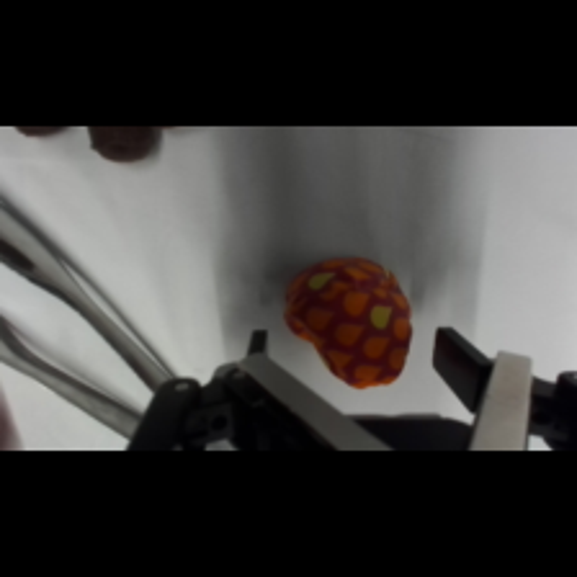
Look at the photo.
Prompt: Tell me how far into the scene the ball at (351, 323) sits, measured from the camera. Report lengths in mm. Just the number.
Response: 135

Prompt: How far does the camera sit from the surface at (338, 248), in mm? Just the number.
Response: 173

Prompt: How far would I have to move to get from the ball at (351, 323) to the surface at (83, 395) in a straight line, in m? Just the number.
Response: 0.167

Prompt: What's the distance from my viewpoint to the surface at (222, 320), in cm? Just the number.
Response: 18.3

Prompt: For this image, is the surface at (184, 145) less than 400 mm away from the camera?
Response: Yes.

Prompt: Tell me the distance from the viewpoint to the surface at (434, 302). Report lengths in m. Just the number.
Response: 0.183

